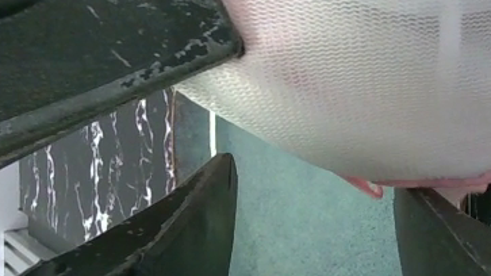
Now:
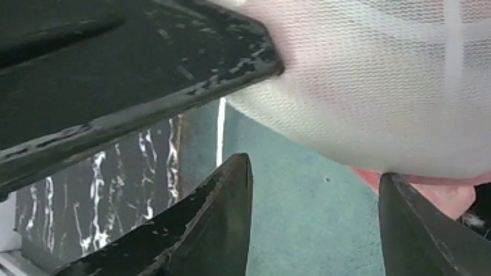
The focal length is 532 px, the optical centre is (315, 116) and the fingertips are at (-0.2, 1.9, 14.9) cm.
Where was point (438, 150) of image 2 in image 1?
[437, 139]
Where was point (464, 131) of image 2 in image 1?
[465, 120]
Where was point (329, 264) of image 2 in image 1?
[329, 249]
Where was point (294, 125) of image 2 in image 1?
[259, 117]
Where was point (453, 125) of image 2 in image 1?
[454, 111]
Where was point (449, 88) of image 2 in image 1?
[445, 70]
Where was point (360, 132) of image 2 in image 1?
[340, 123]
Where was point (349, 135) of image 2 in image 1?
[327, 128]
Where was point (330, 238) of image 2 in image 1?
[330, 222]
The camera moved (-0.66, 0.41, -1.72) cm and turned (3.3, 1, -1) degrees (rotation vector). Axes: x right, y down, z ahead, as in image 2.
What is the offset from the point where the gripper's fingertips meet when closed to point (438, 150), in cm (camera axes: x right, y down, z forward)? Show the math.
In image 1: (437, 139)
Lens distortion: small
With the camera's turn undone = (437, 139) rotated by (-3.3, -1, 1) degrees = (427, 172)
Disparity in y = 172 − 150 = 22 px
Pixels from centre = 172 − 116 = 56 px
Depth = (focal length × move down − pixels from centre × move ahead) / disparity = (532 × 0.41 − 56 × (-1.72)) / 22 = (218.12 − (-96.32)) / 22 = 314.44 / 22 = 14.3 cm
Right of the camera = (x − centre x) × depth / focal length = (438 − 315) × 14.3 / 532 = 3.3 cm
Down from the camera = (y − centre y) × depth / focal length = (150 − 116) × 14.3 / 532 = 0.9 cm
Offset = (right, down, depth) − fingertips = (3.3, 0.9, 14.3) − (-0.2, 1.9, 14.9) = (3.5, -1.0, -0.6) cm
If I closed now, would that point be between the fingertips? maybe
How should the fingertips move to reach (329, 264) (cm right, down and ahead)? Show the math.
In image 1: (329, 249)
Lens distortion: small
With the camera's turn undone = (329, 249) rotated by (-3.3, -1, 1) degrees = (317, 282)
Disparity in y = 282 − 264 = 18 px
Pixels from centre = 282 − 116 = 166 px
Depth = (focal length × move down − pixels from centre × move ahead) / disparity = (532 × 0.41 − 166 × (-1.72)) / 18 = (218.12 − (-285.52)) / 18 = 503.64 / 18 = 28.0 cm
Right of the camera = (x − centre x) × depth / focal length = (329 − 315) × 28.0 / 532 = 0.7 cm
Down from the camera = (y − centre y) × depth / focal length = (264 − 116) × 28.0 / 532 = 7.8 cm
Offset = (right, down, depth) − fingertips = (0.7, 7.8, 28.0) − (-0.2, 1.9, 14.9) = (0.9, 5.9, 13.1) cm
If I closed now, would that point be between the fingertips? no
